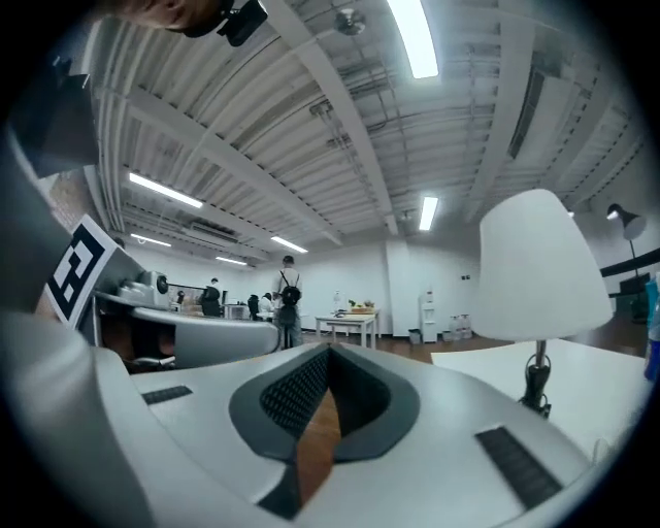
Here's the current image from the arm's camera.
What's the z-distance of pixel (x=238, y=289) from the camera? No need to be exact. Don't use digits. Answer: Five hundred forty-two centimetres.
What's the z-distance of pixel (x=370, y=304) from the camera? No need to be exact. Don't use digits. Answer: Three hundred forty-nine centimetres.
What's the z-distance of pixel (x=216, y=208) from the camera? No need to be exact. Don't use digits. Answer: Two hundred seventy-nine centimetres.
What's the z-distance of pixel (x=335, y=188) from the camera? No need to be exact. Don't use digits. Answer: Two hundred fifty-four centimetres.
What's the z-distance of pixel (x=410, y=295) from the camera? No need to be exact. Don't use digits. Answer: Three hundred twenty-one centimetres.
